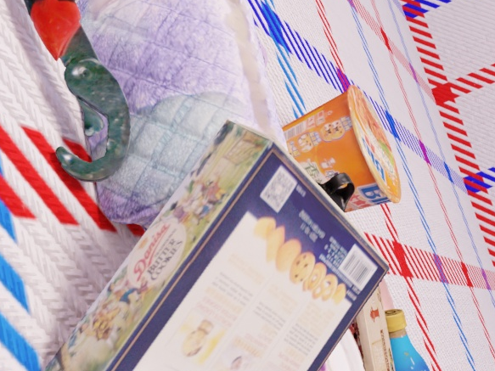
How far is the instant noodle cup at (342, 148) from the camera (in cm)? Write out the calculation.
Endpoints: (333, 98), (396, 203)
True span ≈ 14.7 cm
Span in the image = √((396 − 333)² + (203 − 98)²) = 122 px
Focal length ≈ 780 px
Distance = focal length × true span / span in the image = 780 × 14.7 / 122 = 94.0 cm
